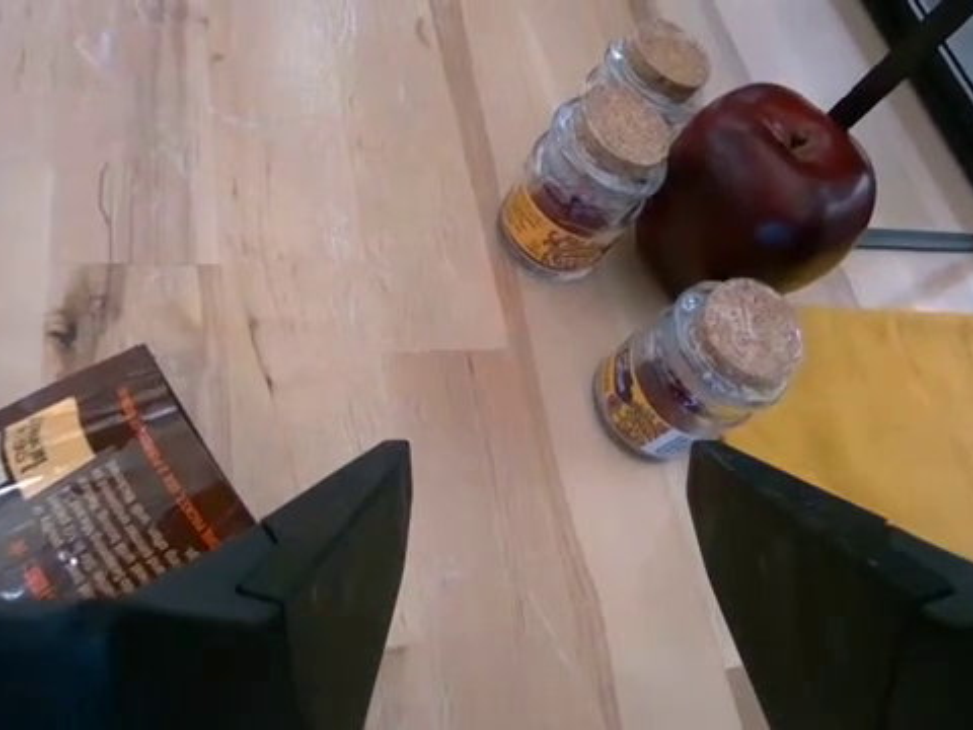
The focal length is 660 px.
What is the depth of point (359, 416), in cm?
18.9
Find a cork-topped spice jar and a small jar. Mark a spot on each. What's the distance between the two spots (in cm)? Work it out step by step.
Cork-topped spice jar: pixel (653, 63), depth ≈ 21.3 cm
Small jar: pixel (700, 372), depth ≈ 17.7 cm
Difference in the image plane ≈ 10.0 cm
Depth difference = 21.3 - 17.7 = 3.6 cm
Straight-line distance = √(difference in the image plane² + depth difference²) = √(10.0² + 3.6²) = 10.6 cm
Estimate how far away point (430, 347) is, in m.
0.207
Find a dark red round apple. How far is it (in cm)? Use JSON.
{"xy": [759, 213], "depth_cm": 19.7}
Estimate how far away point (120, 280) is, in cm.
18.2
